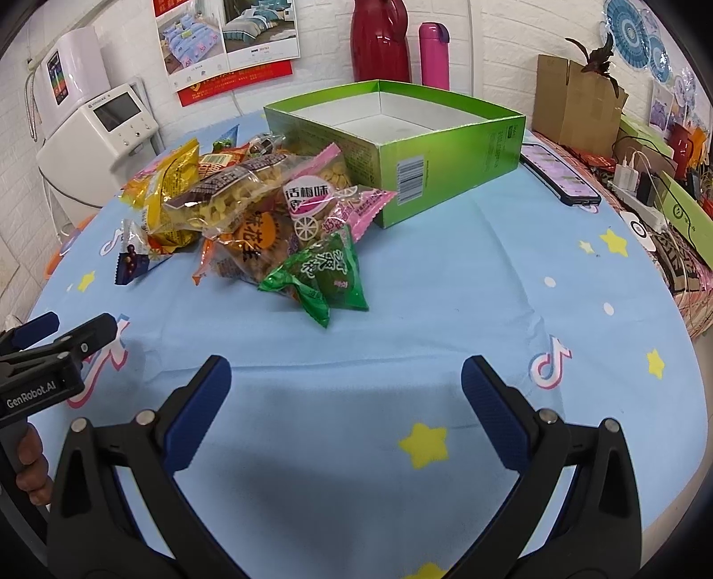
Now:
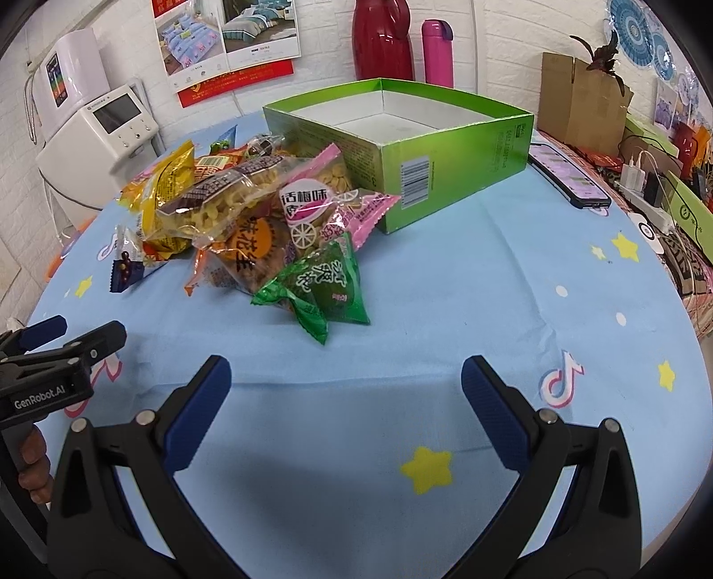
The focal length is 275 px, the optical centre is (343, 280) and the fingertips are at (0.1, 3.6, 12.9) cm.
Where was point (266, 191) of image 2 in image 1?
[270, 187]
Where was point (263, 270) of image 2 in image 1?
[268, 260]
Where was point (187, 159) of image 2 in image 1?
[192, 156]
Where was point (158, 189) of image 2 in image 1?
[164, 185]
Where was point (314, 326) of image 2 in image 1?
[317, 310]
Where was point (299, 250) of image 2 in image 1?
[302, 242]
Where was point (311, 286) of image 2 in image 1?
[315, 272]
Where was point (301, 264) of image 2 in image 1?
[305, 254]
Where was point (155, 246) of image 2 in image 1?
[160, 240]
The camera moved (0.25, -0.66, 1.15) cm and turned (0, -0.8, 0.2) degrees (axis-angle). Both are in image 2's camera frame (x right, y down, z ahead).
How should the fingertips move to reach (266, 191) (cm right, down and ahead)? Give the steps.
In image 1: (270, 187)
Lens distortion: small
Corrected for the turn = (270, 187) rotated by (0, 0.8, -0.2) degrees = (274, 188)
Shift in x = 274 − 266 = 8 px, too small to triangulate
Depth ≈ 16.4 cm
Right of the camera ≈ -5.0 cm
Down from the camera ≈ -5.6 cm
From the fingertips = (right, down, depth) − fingertips = (-5.0, -5.6, 16.4) − (0.1, 3.6, 12.9) = (-5.1, -9.2, 3.5) cm
Between the fingers? no
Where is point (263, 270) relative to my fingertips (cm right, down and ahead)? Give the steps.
In image 1: (268, 260)
Lens distortion: small
Corrected for the turn = (268, 260) rotated by (0, 0.8, -0.2) degrees = (272, 260)
Shift in y = 260 − 270 = -10 px
Pixels from centre = 260 − 280 = -20 px
Depth = (focal length × move down − pixels from centre × move ahead) / shift = (275 × (-0.66) − (-20) × 1.15) / (-10) = (-181.5 − (-23)) / (-10) = -158.5 / (-10) = 15.8 cm
Right of the camera ≈ -4.8 cm
Down from the camera ≈ -0.6 cm
From the fingertips = (right, down, depth) − fingertips = (-4.8, -0.6, 15.8) − (0.1, 3.6, 12.9) = (-4.9, -4.2, 2.9) cm
Between the fingers? no
